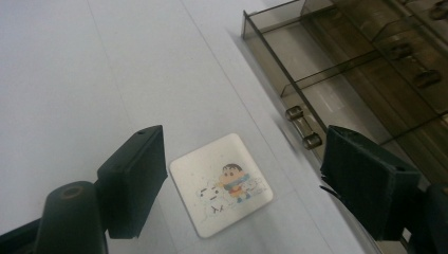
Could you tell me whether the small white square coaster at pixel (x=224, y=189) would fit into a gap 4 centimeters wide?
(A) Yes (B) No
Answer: (B)
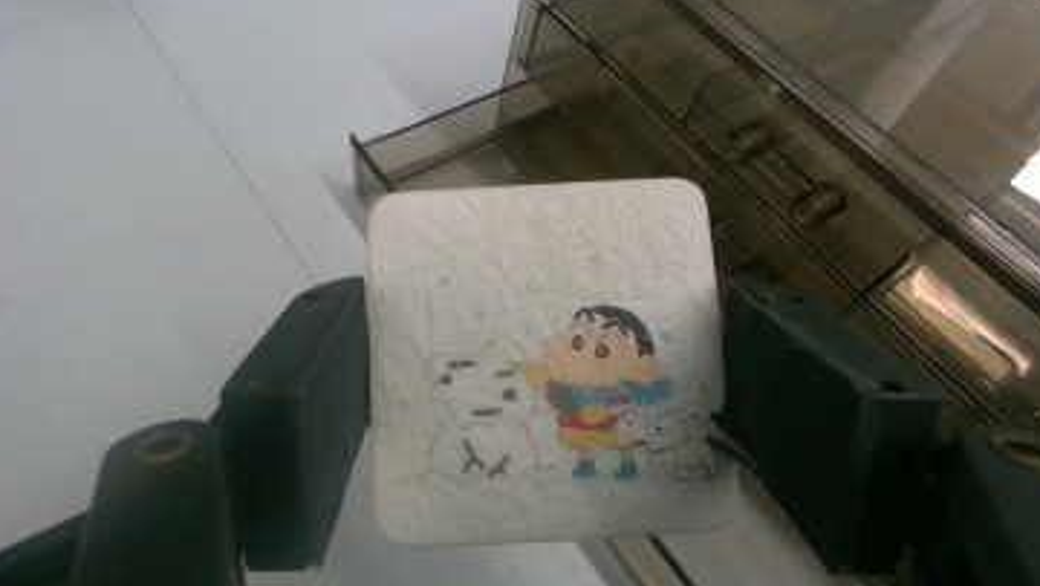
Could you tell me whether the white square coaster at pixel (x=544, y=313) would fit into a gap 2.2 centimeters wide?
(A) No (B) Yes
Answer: (A)
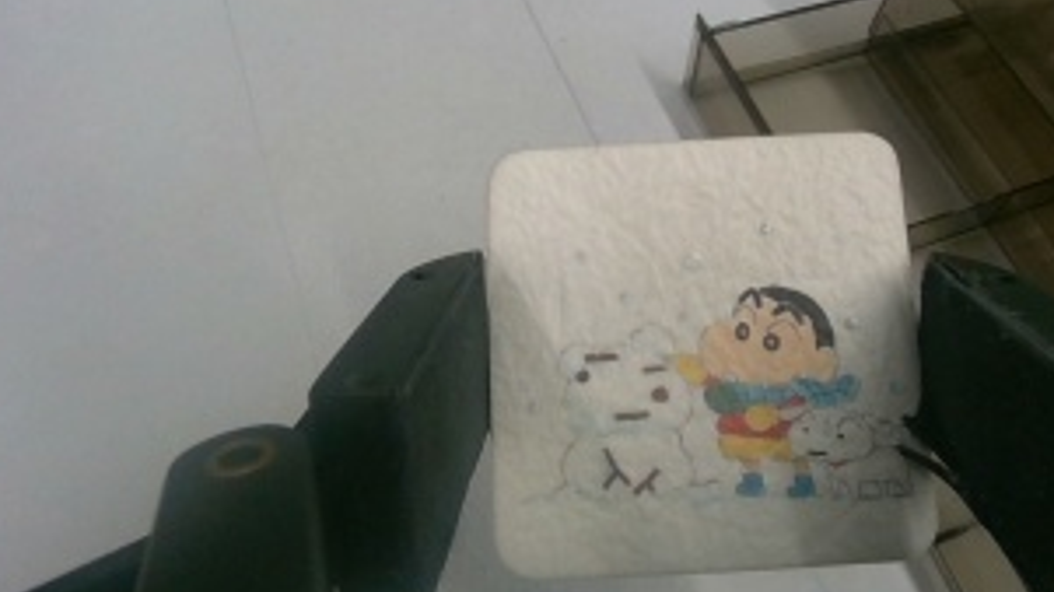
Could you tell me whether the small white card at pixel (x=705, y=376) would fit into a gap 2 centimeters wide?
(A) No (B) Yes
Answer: (A)
